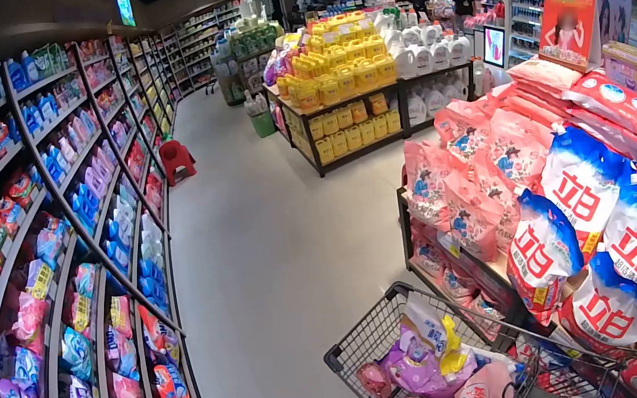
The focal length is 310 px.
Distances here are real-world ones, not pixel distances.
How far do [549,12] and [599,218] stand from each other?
0.760m

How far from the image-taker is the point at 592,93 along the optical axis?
2.033 ft

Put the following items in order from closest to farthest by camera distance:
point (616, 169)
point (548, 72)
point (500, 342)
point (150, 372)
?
point (616, 169) < point (548, 72) < point (500, 342) < point (150, 372)

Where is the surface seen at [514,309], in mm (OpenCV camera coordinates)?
(746, 433, 952)

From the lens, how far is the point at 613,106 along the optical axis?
55.6cm

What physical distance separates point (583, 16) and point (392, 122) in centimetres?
239.6

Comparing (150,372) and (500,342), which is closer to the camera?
(500,342)

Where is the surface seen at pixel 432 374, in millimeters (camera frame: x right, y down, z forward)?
(327, 542, 784)

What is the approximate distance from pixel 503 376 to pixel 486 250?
501mm

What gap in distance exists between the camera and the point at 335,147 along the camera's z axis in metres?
2.755

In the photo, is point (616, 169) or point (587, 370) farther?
point (587, 370)

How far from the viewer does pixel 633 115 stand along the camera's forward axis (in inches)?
20.00

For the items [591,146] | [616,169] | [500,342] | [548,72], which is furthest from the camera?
[500,342]

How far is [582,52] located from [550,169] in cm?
46.1

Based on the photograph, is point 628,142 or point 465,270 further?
point 465,270

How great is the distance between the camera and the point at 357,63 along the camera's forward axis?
2611 millimetres

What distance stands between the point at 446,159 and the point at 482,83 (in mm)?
2873

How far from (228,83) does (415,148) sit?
17.654 ft

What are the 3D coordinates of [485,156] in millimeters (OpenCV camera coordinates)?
(608, -167, 1002)

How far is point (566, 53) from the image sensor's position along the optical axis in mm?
722

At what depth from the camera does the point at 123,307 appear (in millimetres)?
1438

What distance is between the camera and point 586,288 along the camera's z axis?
23.70 inches

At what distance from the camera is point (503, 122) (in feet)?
3.029
